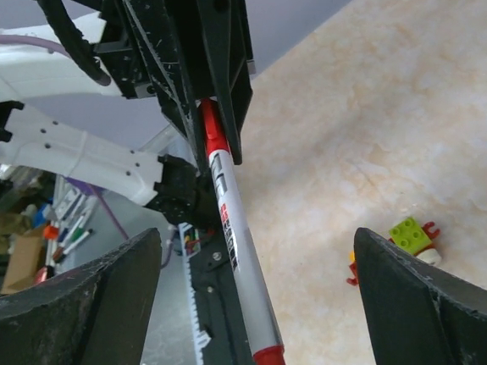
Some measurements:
The separation between the fingertips and the red cap seen at (269, 356) measures 4.8 cm.
The marker seen at (257, 309) lies roughly 3.3 cm from the fingertips.
